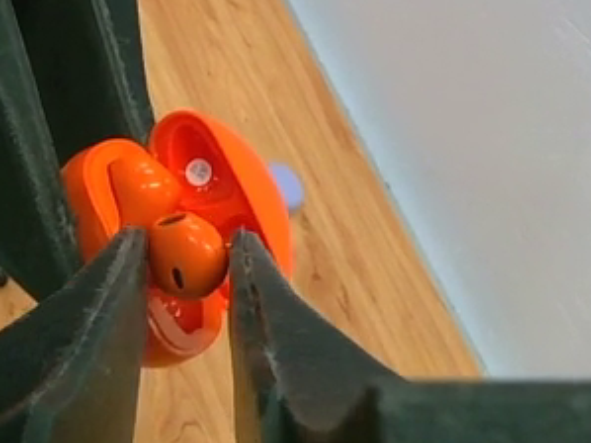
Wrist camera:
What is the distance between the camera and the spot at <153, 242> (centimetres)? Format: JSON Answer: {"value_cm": 14.7}
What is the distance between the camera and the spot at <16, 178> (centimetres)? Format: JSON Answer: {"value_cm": 15.2}
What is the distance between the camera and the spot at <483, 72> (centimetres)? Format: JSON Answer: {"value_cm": 76.8}
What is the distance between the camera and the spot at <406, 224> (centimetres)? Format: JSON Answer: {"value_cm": 81.8}
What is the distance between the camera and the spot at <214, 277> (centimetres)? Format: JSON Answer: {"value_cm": 14.2}
